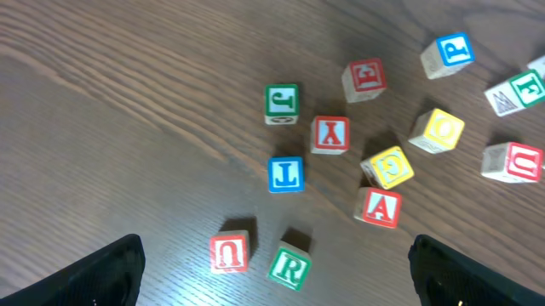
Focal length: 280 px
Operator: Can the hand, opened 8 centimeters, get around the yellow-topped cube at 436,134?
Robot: yes
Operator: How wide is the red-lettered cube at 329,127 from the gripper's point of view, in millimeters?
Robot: Somewhere near 33 millimeters.
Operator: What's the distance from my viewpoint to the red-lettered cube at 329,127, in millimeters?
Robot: Its depth is about 246 millimeters.
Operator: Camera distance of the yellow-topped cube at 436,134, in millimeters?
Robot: Roughly 245 millimeters.
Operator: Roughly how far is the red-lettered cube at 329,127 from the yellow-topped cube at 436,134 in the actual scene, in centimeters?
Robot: Straight line: 9.5 centimeters.
